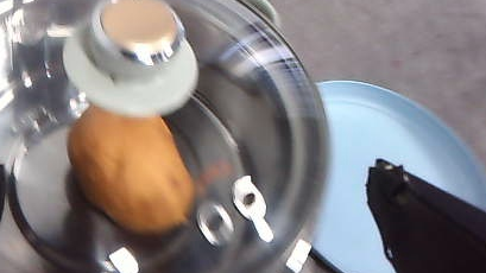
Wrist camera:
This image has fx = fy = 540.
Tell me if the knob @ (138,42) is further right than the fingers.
No.
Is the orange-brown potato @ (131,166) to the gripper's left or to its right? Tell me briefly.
Left, I think.
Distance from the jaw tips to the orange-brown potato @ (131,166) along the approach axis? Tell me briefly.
The orange-brown potato @ (131,166): 16.3 cm.
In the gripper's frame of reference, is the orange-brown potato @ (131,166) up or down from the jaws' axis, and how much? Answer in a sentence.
Go 9.3 cm down.
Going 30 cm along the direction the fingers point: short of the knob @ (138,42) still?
No.
